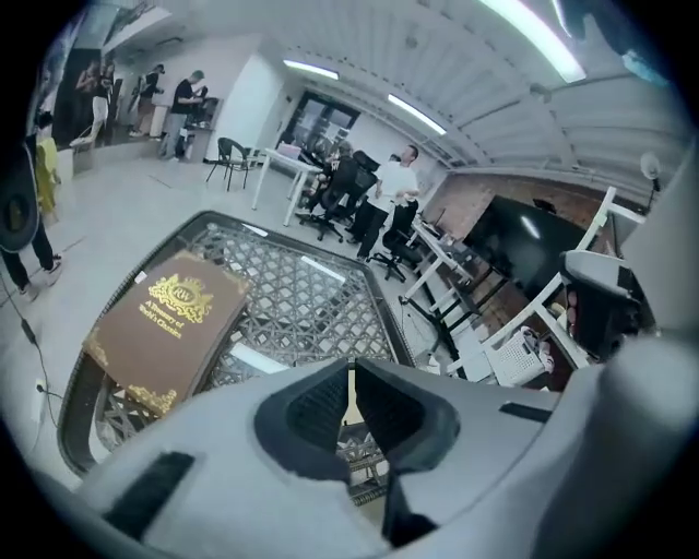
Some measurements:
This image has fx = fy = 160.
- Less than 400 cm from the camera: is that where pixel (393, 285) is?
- Yes.
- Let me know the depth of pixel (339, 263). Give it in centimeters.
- 56.5 cm.
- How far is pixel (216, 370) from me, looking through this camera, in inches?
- 6.8 in.
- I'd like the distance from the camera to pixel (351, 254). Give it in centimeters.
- 227.0 cm.
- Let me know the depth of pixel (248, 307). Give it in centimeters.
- 27.9 cm.
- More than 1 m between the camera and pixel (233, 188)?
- Yes.
